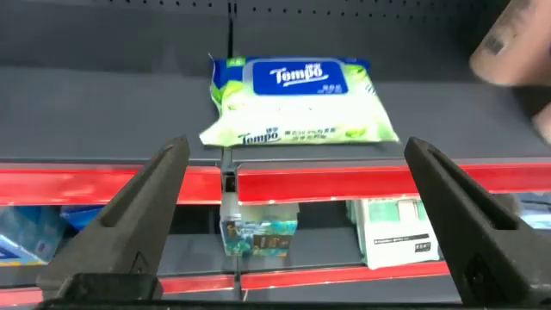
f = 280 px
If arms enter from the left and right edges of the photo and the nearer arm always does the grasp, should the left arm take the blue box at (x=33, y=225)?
yes

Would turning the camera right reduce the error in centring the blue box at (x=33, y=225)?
no

